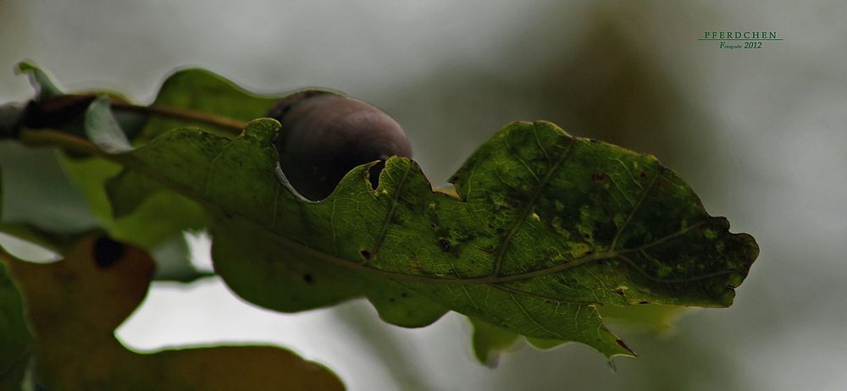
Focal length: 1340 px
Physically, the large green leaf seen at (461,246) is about 94 millimetres in length.
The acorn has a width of 16 millimetres.
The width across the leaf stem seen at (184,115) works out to 2 millimetres.
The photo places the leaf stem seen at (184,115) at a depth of 240 millimetres.
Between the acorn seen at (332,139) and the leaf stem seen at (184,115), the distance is 40 millimetres.
